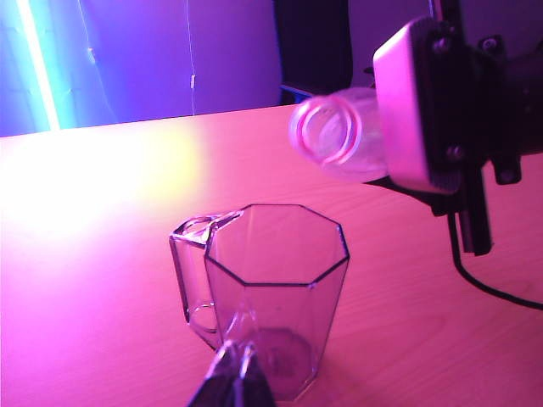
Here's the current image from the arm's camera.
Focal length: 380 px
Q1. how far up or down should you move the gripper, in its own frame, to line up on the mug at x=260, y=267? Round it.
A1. It's 3 inches down in the gripper's frame.

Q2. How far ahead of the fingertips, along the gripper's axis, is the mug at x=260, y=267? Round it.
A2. Looks like 6 inches.

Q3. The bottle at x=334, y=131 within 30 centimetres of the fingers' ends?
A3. yes

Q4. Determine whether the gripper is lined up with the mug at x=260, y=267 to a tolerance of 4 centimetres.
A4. no

